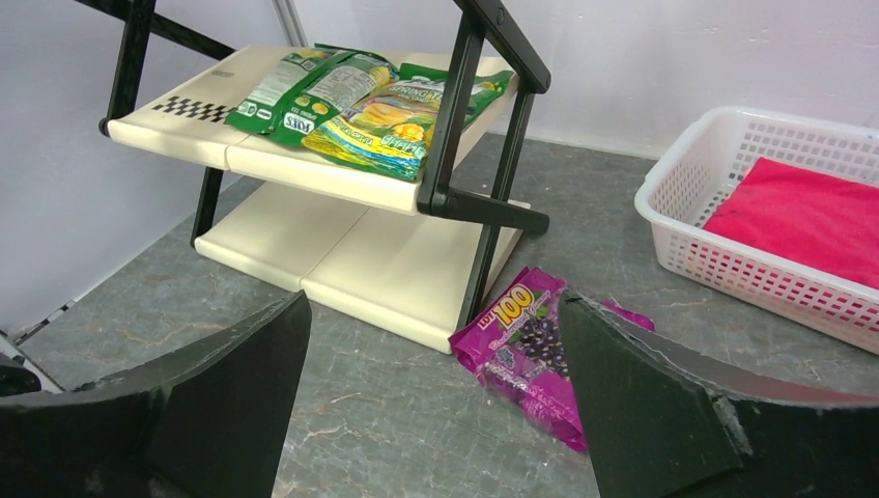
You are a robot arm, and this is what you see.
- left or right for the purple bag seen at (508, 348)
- From what I can see, right.
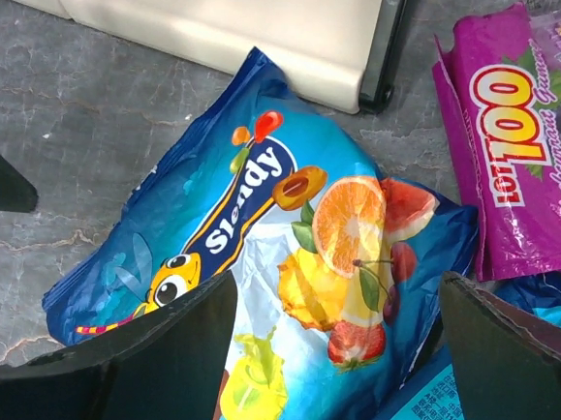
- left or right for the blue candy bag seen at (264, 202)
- From what I can see, left.
